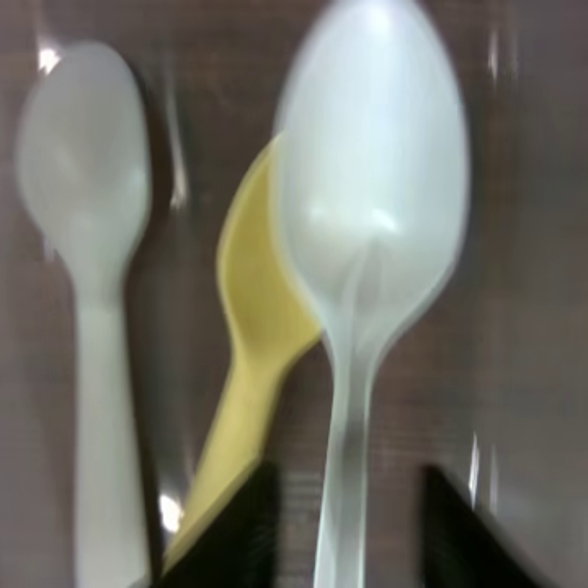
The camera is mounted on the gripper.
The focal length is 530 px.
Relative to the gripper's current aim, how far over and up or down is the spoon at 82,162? Left 2.6 inches and up 1.8 inches
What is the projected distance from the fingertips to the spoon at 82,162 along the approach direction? About 2.3 inches
